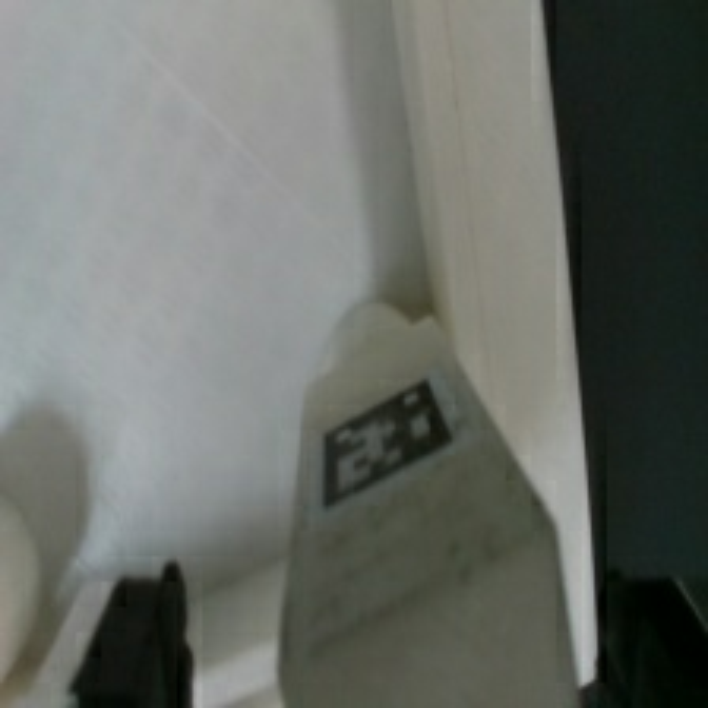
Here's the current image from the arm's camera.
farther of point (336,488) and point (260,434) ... Point (260,434).
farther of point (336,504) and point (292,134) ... Point (292,134).
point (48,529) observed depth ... 6 in.
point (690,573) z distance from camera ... 6 in.
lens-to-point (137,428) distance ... 5 in.
